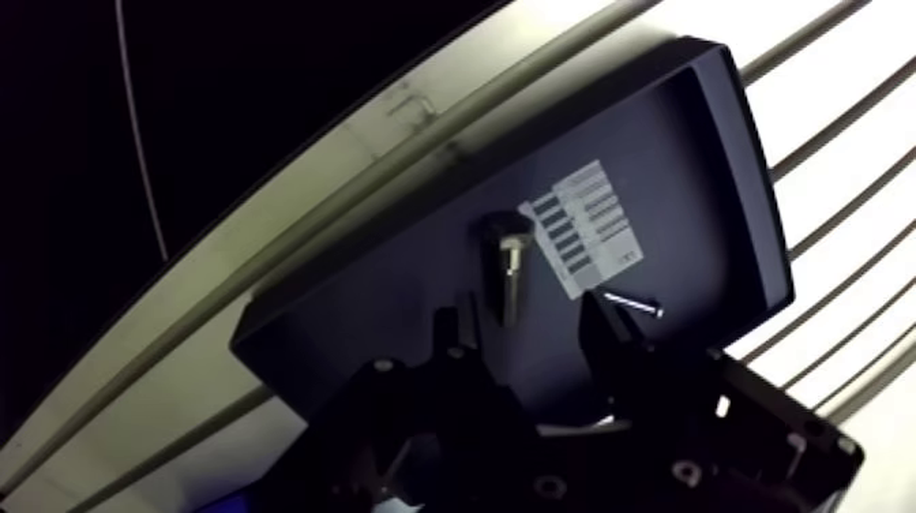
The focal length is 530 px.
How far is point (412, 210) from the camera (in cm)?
17.6
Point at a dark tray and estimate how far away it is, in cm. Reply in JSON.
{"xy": [656, 122], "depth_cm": 18.0}
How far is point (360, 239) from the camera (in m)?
0.186
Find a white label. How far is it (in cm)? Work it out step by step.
Position in the image: (584, 232)
Opposite edges: (544, 253), (622, 207)
Apparent span = √((622 − 544)² + (253 − 207)²) = 91 px
Physical span ≈ 3.6 cm
Distance from the camera = focal length × physical span ÷ apparent span = 530 × 3.6 ÷ 91 = 21.0 cm
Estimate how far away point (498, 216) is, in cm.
19.0
